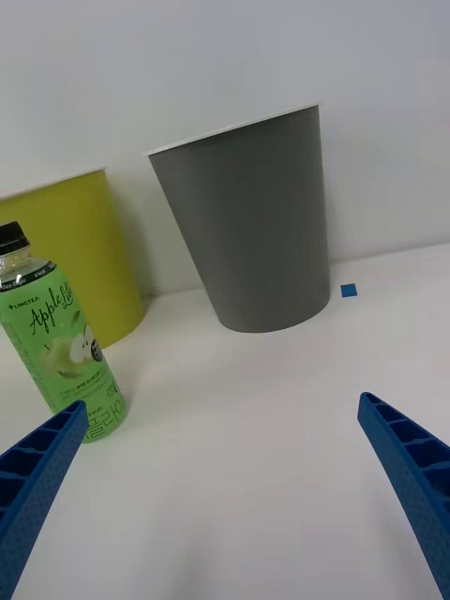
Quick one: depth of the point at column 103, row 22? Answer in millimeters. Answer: 479 millimeters
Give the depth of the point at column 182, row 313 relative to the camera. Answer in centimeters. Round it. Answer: 56 centimeters
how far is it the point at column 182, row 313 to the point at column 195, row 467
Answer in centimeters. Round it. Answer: 30 centimeters
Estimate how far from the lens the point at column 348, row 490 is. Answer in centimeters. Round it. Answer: 24 centimeters
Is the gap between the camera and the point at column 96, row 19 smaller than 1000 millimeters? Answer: yes
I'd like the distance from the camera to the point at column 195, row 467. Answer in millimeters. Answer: 288 millimeters
